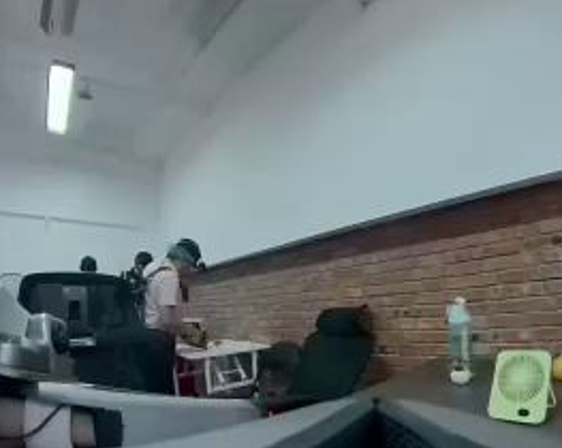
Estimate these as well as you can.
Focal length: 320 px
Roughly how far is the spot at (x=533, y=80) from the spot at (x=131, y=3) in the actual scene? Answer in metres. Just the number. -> 2.68
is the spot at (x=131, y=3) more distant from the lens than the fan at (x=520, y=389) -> yes
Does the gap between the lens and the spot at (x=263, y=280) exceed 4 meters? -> no
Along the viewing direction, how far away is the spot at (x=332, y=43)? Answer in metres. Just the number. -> 1.94
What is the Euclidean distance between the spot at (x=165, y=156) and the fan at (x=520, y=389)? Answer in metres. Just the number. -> 4.94
